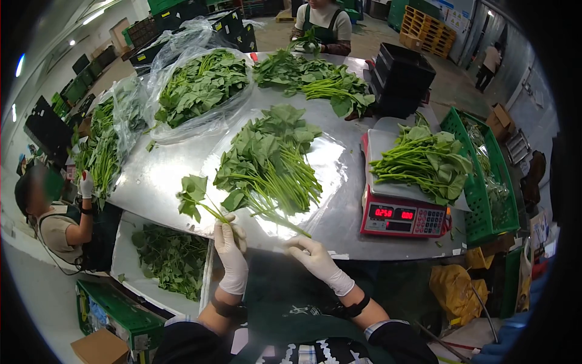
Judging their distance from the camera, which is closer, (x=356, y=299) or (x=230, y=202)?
(x=356, y=299)

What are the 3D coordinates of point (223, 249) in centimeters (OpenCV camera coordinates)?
(-11.6, 14.1, 34.8)

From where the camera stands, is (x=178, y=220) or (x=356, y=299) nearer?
(x=356, y=299)

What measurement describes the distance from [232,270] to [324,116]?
2.051 feet

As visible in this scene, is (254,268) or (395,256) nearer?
(395,256)

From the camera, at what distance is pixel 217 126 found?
0.698 m

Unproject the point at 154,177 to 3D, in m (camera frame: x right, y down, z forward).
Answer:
(-0.508, -0.007, 0.622)

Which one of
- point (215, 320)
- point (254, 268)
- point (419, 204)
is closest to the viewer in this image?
point (215, 320)

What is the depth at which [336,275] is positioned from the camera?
35.1 centimetres

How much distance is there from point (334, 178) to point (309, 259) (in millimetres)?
277

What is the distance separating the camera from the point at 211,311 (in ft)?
1.052

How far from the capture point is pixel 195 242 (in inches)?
37.30

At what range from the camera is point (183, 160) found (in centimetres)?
65.0

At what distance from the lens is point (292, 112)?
2.015ft

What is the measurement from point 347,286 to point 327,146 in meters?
0.441

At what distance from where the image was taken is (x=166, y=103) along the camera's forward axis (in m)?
0.646

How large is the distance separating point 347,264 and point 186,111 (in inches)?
33.57

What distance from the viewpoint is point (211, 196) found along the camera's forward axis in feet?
1.873

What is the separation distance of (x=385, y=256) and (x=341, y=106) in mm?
590

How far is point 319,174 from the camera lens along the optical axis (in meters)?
0.574

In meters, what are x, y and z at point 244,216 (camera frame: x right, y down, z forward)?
(-0.113, 0.112, 0.555)

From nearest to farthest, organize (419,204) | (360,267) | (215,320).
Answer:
(215,320) < (419,204) < (360,267)

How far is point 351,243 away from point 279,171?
0.288 meters
